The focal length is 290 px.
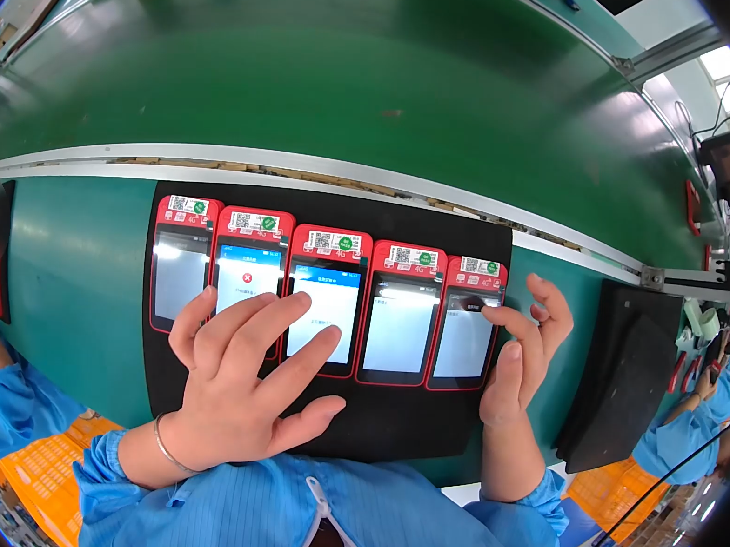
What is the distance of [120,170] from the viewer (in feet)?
0.70

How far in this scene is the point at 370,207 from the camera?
0.772ft

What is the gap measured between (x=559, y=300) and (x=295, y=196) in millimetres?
236

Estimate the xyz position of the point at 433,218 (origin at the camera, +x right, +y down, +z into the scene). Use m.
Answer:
(0.061, -0.048, 0.244)

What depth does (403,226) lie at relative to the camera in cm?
24.1

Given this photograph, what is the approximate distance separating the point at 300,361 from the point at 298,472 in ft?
0.36

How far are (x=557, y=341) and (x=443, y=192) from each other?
17.0cm

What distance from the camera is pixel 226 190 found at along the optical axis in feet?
0.75

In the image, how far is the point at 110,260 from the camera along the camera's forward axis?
208mm

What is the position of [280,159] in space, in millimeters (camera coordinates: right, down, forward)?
(-75, -102, 234)

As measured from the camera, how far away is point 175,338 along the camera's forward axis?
13.9cm

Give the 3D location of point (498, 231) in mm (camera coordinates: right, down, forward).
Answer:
(128, -40, 251)

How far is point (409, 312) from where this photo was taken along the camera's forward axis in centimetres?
22.5

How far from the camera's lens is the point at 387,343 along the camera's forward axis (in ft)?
0.74

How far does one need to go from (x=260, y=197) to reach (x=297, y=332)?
0.12m

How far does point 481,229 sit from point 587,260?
0.589 feet

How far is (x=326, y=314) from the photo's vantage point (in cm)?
21.8
